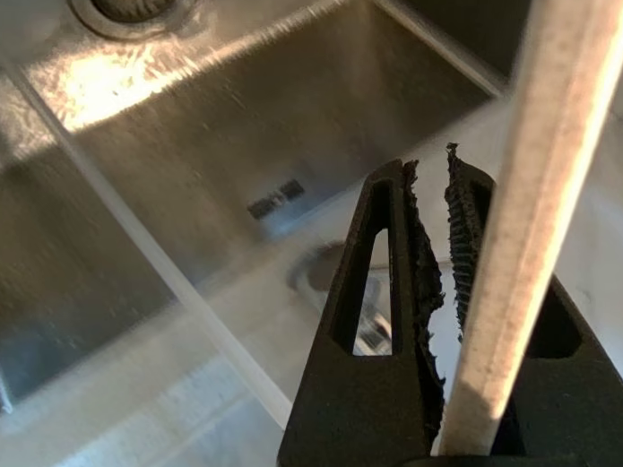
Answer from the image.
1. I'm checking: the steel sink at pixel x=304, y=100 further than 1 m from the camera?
no
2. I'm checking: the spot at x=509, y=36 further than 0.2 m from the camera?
yes
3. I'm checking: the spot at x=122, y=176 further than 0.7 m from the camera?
no
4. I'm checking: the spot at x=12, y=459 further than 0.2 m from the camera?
yes
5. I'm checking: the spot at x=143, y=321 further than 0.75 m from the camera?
no
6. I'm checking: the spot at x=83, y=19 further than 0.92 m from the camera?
no
